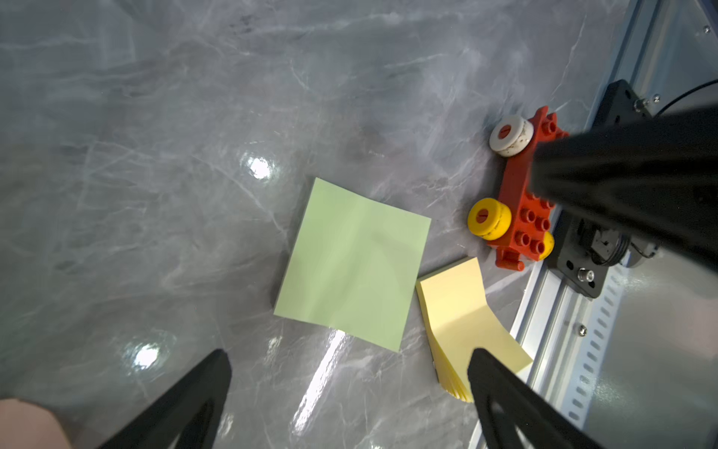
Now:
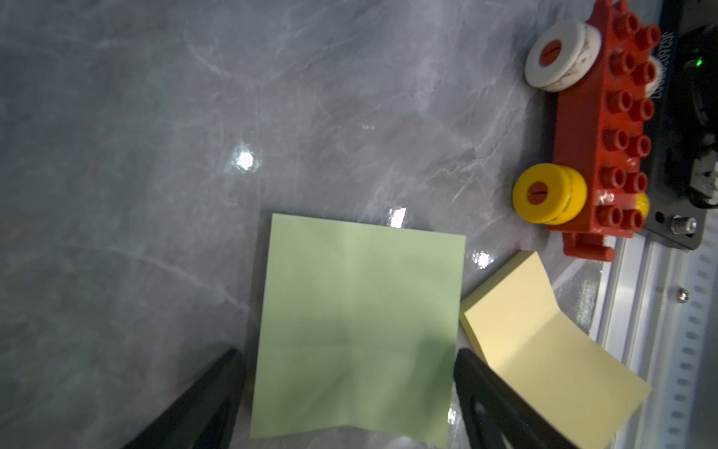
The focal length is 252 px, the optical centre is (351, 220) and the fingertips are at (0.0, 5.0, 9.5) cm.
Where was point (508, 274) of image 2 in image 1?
[454, 266]
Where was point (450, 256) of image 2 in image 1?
[418, 232]
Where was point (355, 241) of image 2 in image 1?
[361, 207]
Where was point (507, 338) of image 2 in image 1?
[446, 311]
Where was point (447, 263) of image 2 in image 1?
[415, 236]
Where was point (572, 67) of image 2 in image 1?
[514, 143]
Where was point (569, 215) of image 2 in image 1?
[498, 233]
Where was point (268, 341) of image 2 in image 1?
[296, 257]
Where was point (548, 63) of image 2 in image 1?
[502, 137]
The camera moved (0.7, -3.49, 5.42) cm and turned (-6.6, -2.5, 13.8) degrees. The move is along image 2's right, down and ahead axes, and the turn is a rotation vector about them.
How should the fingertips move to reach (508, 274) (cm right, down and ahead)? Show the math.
In image 1: (454, 266)
Lens distortion: small
Corrected for the turn = (454, 266) rotated by (6.6, 2.5, -13.8) degrees = (471, 210)
Parallax in y = 210 - 274 = -64 px
Pixels from centre = 210 - 220 = -10 px
Depth = (focal length · move down - pixels from centre · move ahead) / parallax = (252 · (-3.49) - (-10) · 5.42) / (-64) = (-879.48 - (-54.2)) / (-64) = -825.28 / (-64) = 12.9 cm
Right of the camera ≈ 8.1 cm
Down from the camera ≈ 2.6 cm
From the fingertips = (right, down, depth) - fingertips = (8.1, 2.6, 12.9) - (0.0, 5.0, 9.5) = (8.1, -2.4, 3.4) cm
Between the fingers? no
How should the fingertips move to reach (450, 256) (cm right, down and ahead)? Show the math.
In image 1: (418, 232)
Lens distortion: small
Corrected for the turn = (418, 232) rotated by (6.6, 2.5, -13.8) degrees = (428, 185)
Parallax in y = 185 - 256 = -71 px
Pixels from centre = 185 - 220 = -35 px
Depth = (focal length · move down - pixels from centre · move ahead) / parallax = (252 · (-3.49) - (-35) · 5.42) / (-71) = (-879.48 - (-189.7)) / (-71) = -689.78 / (-71) = 9.7 cm
Right of the camera = (x - centre x) · depth / focal length = (450 - 351) · 9.7 / 252 = 3.8 cm
Down from the camera = (y - centre y) · depth / focal length = (256 - 220) · 9.7 / 252 = 1.4 cm
From the fingertips = (right, down, depth) - fingertips = (3.8, 1.4, 9.7) - (0.0, 5.0, 9.5) = (3.8, -3.6, 0.2) cm
Between the fingers? no
